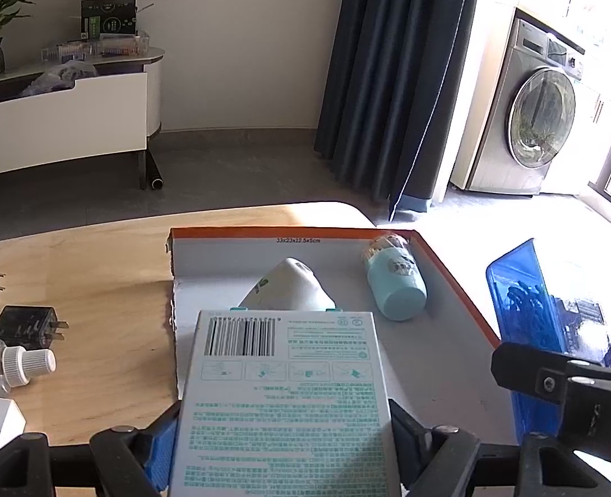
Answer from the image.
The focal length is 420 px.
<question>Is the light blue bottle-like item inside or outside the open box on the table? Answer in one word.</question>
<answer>Inside</answer>
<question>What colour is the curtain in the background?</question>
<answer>Dark blue</answer>
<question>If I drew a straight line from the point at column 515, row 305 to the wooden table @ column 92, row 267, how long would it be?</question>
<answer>33.6 centimeters.</answer>
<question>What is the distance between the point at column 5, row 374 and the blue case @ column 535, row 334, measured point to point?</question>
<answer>29.4 centimeters.</answer>
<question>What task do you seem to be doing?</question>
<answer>Moving a white box with printed text into or out of an open box on the table.</answer>
